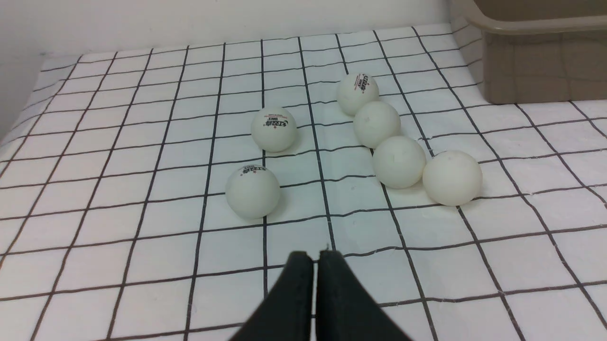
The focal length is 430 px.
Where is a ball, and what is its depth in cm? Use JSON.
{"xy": [399, 157], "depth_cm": 31.4}
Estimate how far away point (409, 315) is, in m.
0.256
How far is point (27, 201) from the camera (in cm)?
36.1
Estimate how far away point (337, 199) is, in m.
0.333
